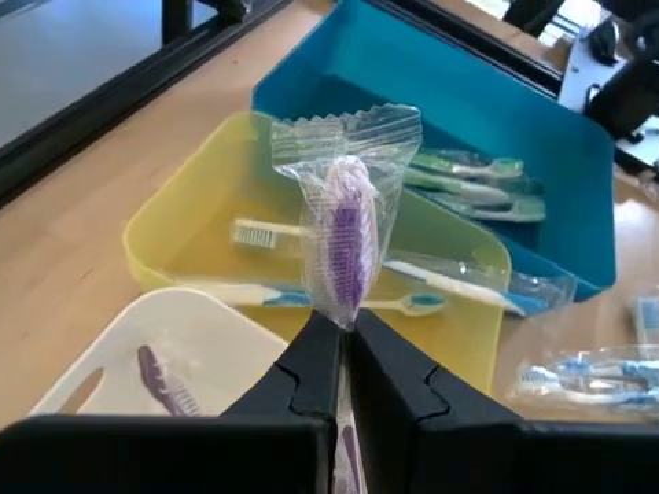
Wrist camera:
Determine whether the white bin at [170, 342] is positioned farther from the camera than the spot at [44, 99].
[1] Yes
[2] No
[2] No

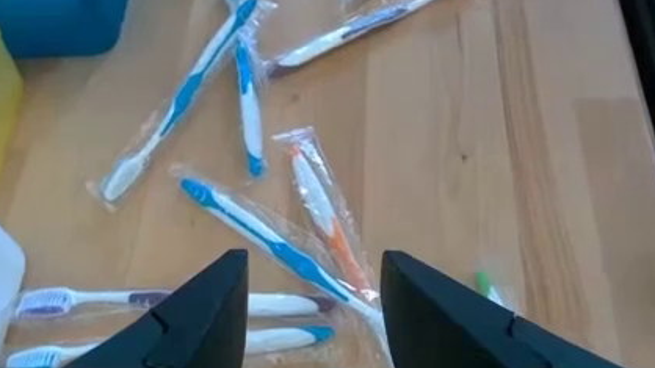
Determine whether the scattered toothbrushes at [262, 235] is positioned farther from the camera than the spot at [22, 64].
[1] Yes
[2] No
[2] No

